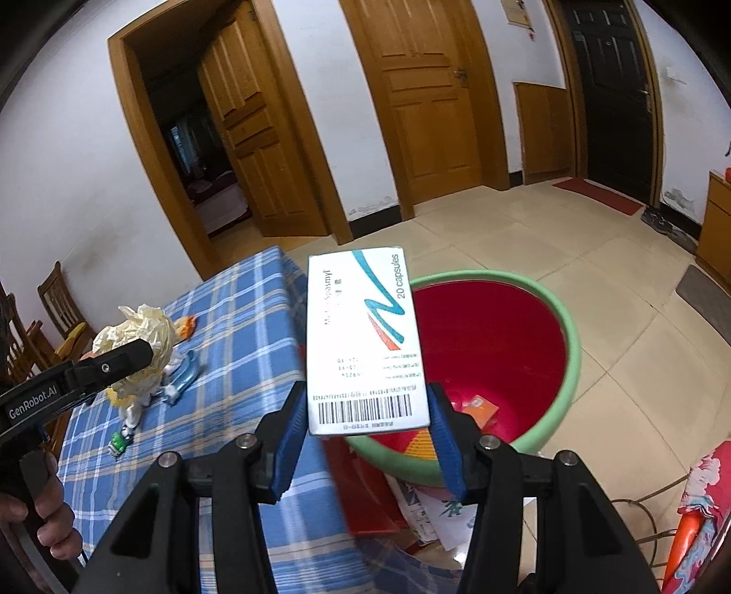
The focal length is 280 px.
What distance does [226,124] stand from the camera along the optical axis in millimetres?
1564

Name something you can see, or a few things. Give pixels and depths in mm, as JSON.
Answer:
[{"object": "white capsule box", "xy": [366, 343], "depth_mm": 117}]

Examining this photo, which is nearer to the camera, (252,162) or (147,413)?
(147,413)

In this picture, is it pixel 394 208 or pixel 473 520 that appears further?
pixel 394 208

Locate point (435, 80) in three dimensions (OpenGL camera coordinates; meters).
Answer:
(0.481, 1.658, -1.392)

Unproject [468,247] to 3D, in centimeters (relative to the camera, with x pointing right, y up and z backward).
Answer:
(52.3, 35.8, -134.7)

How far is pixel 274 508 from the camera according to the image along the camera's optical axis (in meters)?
0.154

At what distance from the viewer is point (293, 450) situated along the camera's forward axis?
0.277ft

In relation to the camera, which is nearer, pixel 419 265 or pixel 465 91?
pixel 419 265

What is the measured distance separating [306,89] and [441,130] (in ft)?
3.367

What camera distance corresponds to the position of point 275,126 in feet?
4.638

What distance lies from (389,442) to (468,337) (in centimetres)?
19.0

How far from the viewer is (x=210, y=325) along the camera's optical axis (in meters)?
0.350

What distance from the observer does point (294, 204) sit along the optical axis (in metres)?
1.834

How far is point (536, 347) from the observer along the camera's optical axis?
274mm

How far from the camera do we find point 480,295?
0.321m

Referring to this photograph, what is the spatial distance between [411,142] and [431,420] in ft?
6.570

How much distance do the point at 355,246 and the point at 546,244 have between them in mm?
1098
